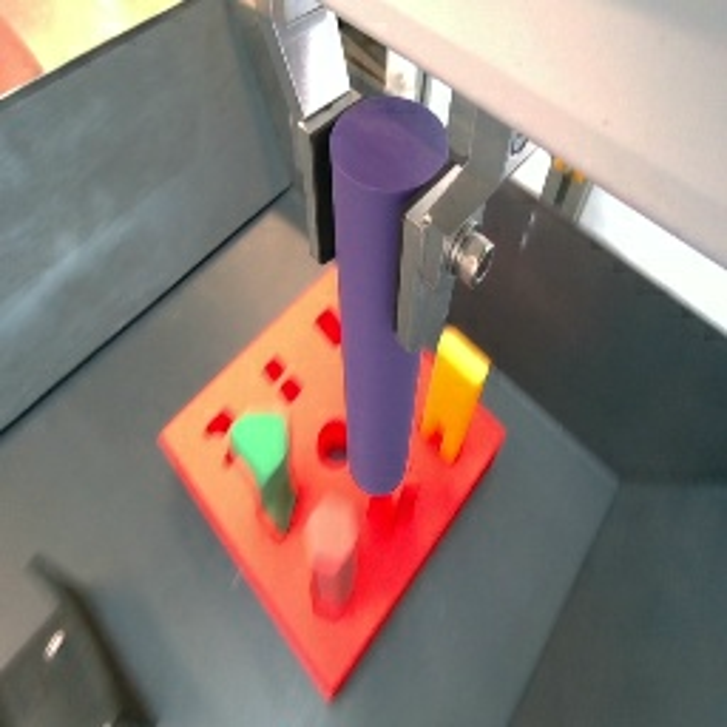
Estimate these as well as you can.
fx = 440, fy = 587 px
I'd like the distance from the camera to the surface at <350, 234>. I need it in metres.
Approx. 0.125 metres

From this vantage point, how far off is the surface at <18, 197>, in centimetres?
Approx. 46.6 centimetres

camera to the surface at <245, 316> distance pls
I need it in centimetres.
Approx. 53.3 centimetres

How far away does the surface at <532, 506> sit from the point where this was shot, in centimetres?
Approx. 43.7 centimetres

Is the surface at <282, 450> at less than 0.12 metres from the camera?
No

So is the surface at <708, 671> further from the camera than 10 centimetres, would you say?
Yes

